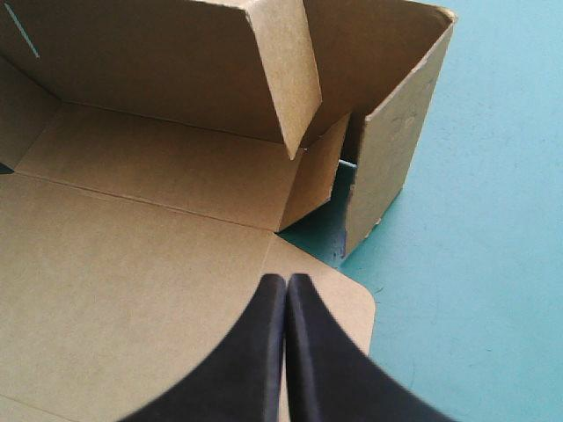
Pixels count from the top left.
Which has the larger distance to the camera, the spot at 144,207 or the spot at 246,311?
spot at 144,207
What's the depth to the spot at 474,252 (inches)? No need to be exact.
15
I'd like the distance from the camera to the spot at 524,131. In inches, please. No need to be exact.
17
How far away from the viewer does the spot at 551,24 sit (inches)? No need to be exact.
20
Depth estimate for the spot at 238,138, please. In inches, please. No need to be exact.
17
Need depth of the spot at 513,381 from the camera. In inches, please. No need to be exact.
12
